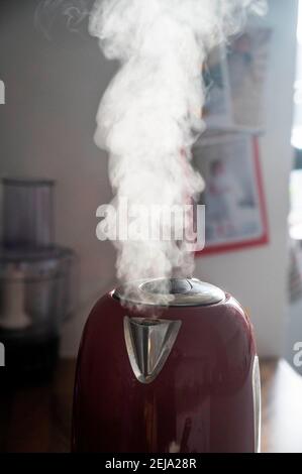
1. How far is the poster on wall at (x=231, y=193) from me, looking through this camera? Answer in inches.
49.6 inches.
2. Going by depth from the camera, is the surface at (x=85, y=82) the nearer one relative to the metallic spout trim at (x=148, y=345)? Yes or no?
No.
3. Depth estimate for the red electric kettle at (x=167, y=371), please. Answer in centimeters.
70.5 centimeters.
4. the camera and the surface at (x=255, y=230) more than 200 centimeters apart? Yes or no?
No.
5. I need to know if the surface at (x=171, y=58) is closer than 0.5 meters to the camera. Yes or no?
No.
